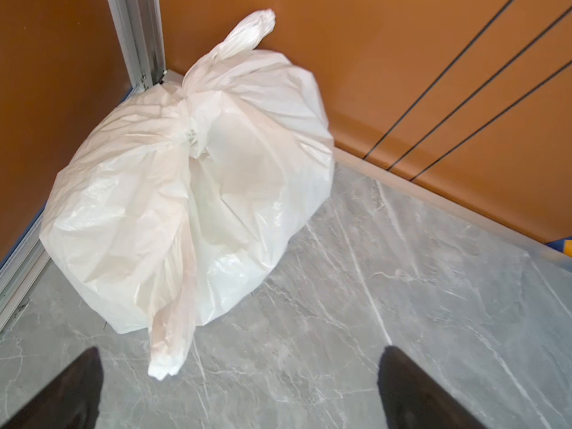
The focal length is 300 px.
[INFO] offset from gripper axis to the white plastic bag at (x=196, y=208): left 0.040 m, down 0.035 m
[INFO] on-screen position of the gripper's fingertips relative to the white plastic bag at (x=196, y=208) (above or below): below
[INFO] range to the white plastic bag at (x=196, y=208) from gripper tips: 0.164 m
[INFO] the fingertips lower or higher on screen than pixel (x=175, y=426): higher
